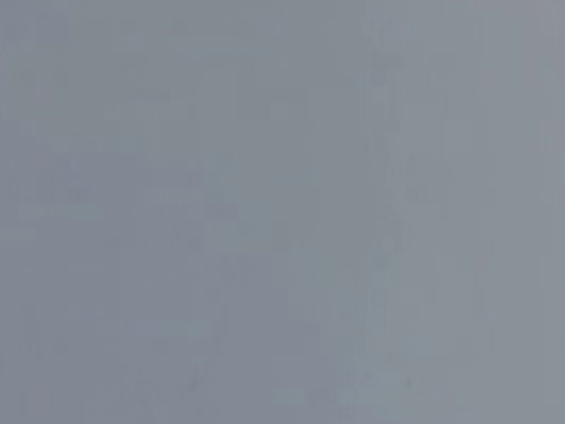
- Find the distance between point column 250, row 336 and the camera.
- about 50.4 centimeters
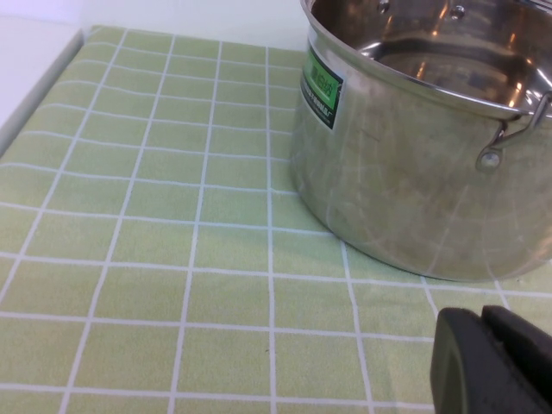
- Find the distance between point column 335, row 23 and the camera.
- about 39.1 centimeters
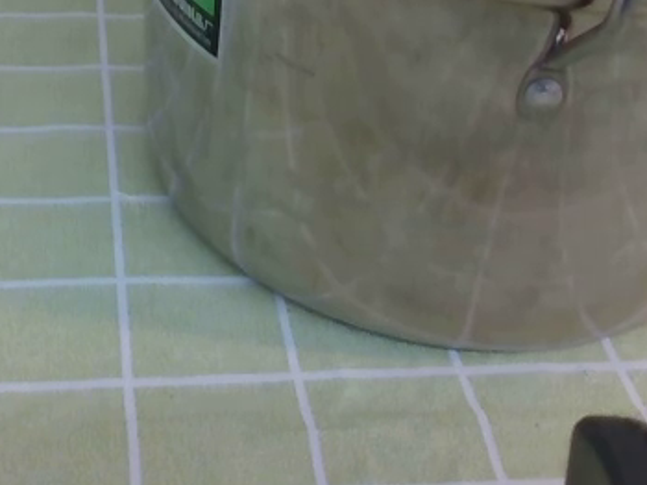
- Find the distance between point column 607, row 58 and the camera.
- about 26.1 centimeters
